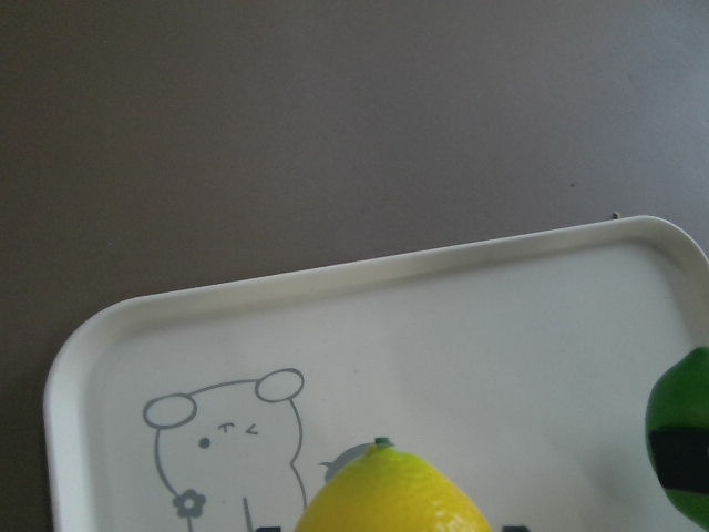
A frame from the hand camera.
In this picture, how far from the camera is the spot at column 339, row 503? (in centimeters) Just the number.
15.2
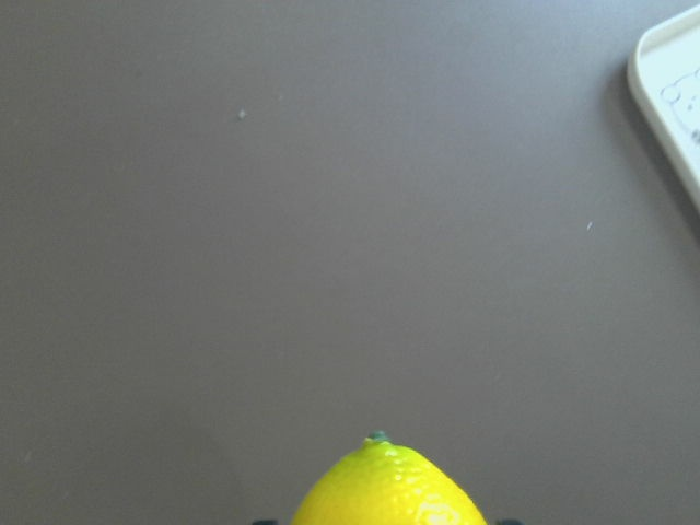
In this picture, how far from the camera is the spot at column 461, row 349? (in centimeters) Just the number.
25.6
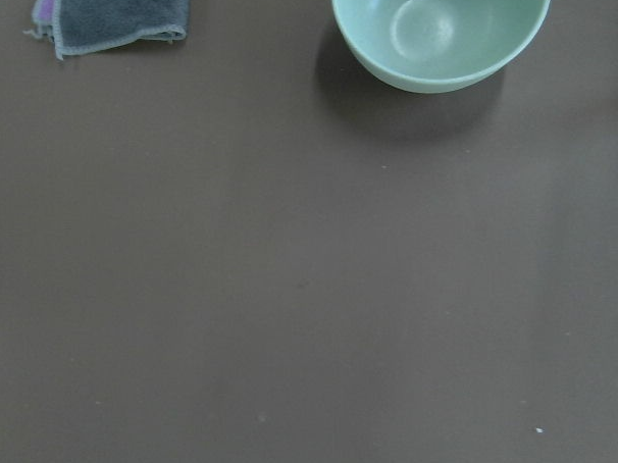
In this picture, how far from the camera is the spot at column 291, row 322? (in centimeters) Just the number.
32.9
